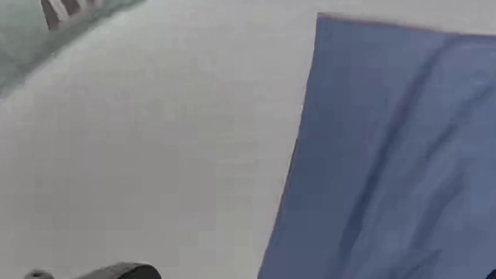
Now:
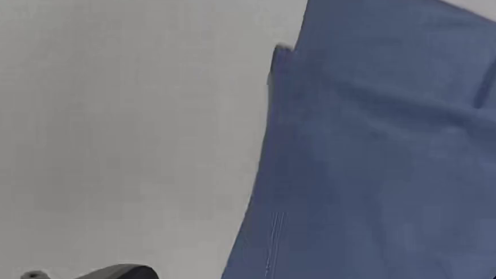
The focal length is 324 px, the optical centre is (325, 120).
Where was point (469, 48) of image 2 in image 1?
[425, 46]
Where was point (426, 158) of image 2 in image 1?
[398, 94]
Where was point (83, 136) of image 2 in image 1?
[203, 103]
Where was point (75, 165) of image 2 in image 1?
[202, 114]
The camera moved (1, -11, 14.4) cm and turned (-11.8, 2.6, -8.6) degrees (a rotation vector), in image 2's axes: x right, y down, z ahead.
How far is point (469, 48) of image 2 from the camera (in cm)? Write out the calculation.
Same point in image 1: (425, 46)
Lens distortion: too large to triangulate
Depth ≈ 28.9 cm
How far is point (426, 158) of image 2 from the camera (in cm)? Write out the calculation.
Same point in image 1: (398, 94)
Lens distortion: small
Corrected for the turn = (398, 94) rotated by (11.8, -2.6, 8.6) degrees = (393, 36)
Parallax in y = 36 - 158 = -122 px
Pixels from centre = 36 - 120 = -84 px
Depth = (focal length · move down - pixels from centre · move ahead) / parallax = (324 · (-11) - (-84) · 14.4) / (-122) = (-3564 - (-1209.6)) / (-122) = -2354.4 / (-122) = 19.3 cm
